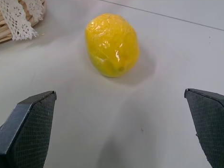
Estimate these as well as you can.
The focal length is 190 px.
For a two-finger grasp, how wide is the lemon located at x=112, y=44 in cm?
5.0 centimetres
